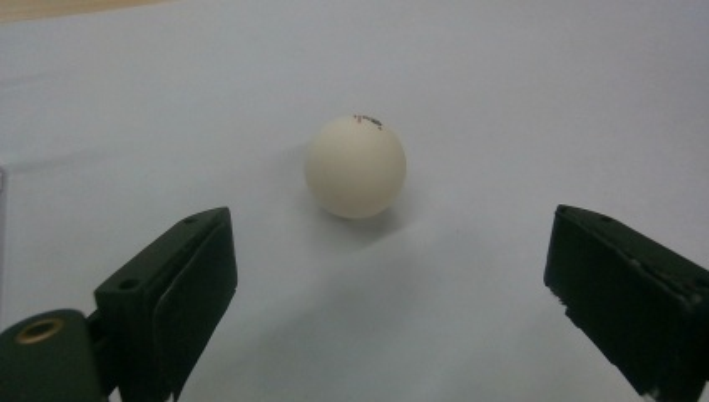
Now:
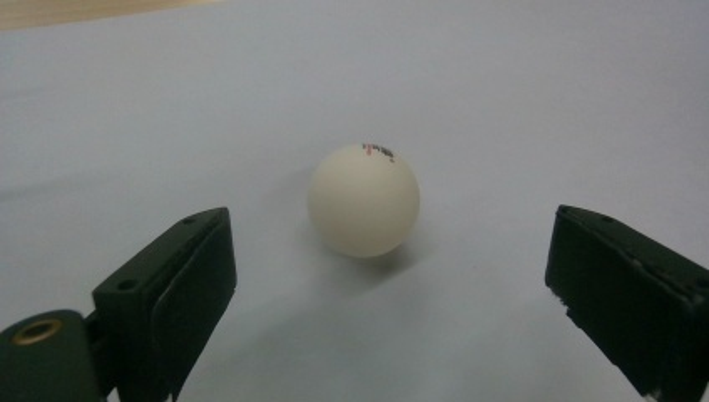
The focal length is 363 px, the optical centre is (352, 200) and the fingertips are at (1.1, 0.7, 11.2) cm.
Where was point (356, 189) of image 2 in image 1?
[348, 153]
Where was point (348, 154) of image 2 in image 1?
[340, 124]
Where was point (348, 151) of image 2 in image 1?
[340, 121]
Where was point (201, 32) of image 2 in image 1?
[202, 24]
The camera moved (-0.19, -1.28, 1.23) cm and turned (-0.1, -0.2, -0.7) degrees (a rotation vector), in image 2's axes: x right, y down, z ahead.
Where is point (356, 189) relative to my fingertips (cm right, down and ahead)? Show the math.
Match in image 1: (348, 153)
Lens distortion: small
Without the rotation = (348, 153) rotated by (0.1, 0.2, 0.7) degrees = (350, 152)
Parallax in y = 152 - 189 = -37 px
Pixels from centre = 152 - 200 = -48 px
Depth = (focal length * move down - pixels from centre * move ahead) / parallax = (363 * (-1.28) - (-48) * 1.23) / (-37) = (-464.64 - (-59.04)) / (-37) = -405.6 / (-37) = 11.0 cm
Right of the camera = (x - centre x) * depth / focal length = (356 - 352) * 11.0 / 363 = 0.1 cm
Down from the camera = (y - centre y) * depth / focal length = (189 - 200) * 11.0 / 363 = -0.3 cm
Offset = (right, down, depth) - fingertips = (0.1, -0.3, 11.0) - (1.1, 0.7, 11.2) = (-1.0, -1.0, -0.2) cm
Is that point where the fingertips would close? maybe
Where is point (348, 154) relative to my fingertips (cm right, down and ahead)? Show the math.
Match in image 1: (340, 124)
Lens distortion: small
Without the rotation = (340, 124) rotated by (0.1, 0.2, 0.7) degrees = (342, 123)
Parallax in y = 123 - 154 = -31 px
Pixels from centre = 123 - 200 = -77 px
Depth = (focal length * move down - pixels from centre * move ahead) / parallax = (363 * (-1.28) - (-77) * 1.23) / (-31) = (-464.64 - (-94.71)) / (-31) = -369.93 / (-31) = 11.9 cm
Right of the camera = (x - centre x) * depth / focal length = (348 - 352) * 11.9 / 363 = -0.1 cm
Down from the camera = (y - centre y) * depth / focal length = (154 - 200) * 11.9 / 363 = -1.5 cm
Offset = (right, down, depth) - fingertips = (-0.1, -1.5, 11.9) - (1.1, 0.7, 11.2) = (-1.2, -2.2, 0.7) cm
Is that point where the fingertips would close? no
